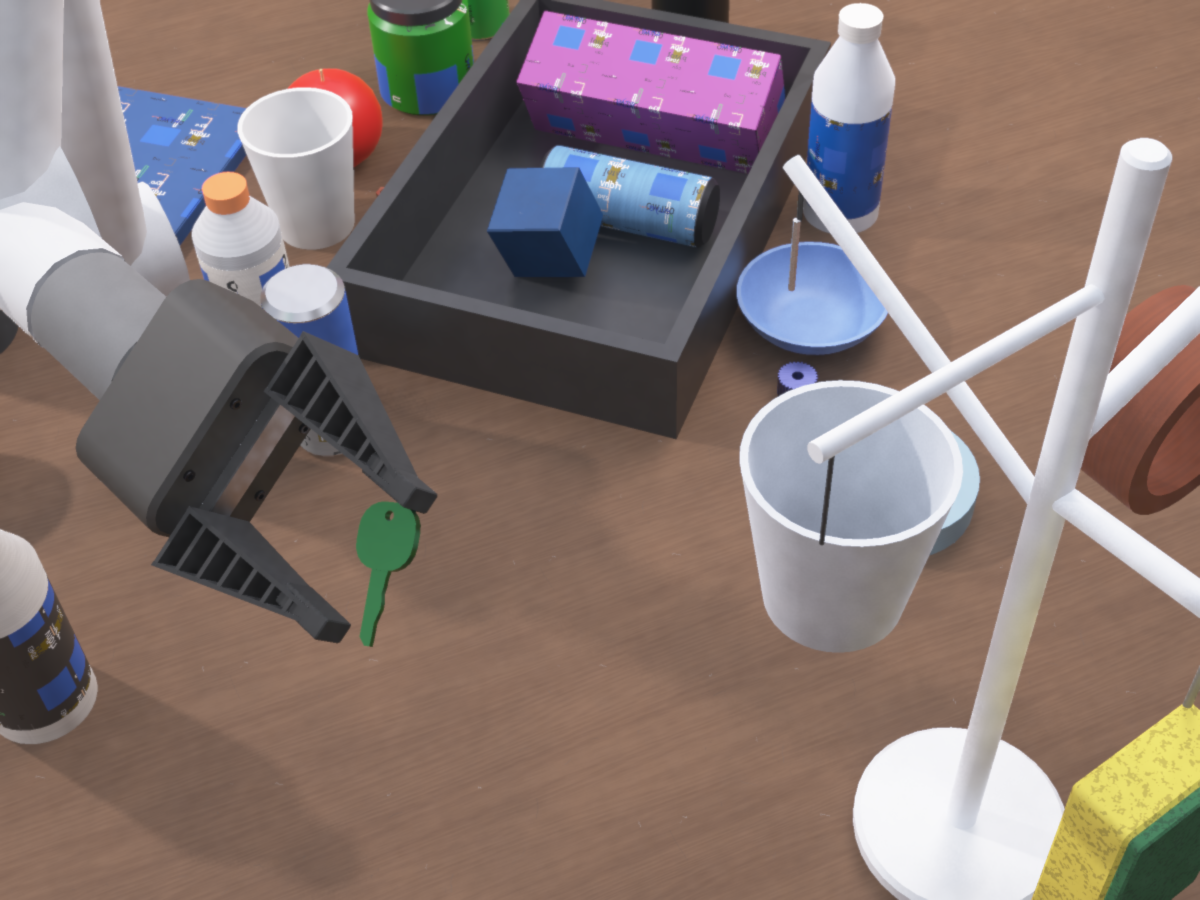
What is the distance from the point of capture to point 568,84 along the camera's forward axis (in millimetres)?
1244

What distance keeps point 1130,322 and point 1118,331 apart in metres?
0.142

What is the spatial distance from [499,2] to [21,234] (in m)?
0.776

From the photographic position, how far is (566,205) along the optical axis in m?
1.138

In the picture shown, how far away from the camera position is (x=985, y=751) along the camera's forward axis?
808mm

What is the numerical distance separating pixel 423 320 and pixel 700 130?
29.0cm

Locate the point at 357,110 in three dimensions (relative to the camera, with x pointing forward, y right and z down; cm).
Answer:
(124.5, -19.0, -26.6)

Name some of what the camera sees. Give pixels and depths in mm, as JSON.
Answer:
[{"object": "key", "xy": [384, 555], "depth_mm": 597}, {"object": "box", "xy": [651, 91], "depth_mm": 1229}]

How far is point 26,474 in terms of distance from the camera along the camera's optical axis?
108.3 centimetres

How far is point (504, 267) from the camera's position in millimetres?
1204

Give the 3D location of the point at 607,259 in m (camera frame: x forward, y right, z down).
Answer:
(1.207, 0.006, -0.145)

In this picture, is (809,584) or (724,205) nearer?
(809,584)

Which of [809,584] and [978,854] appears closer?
[809,584]

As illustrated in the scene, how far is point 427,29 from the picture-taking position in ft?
4.185

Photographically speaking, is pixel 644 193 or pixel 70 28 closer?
pixel 70 28

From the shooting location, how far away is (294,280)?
100.6 cm

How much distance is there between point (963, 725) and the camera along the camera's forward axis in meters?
0.929

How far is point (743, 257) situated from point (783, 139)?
10.4 centimetres
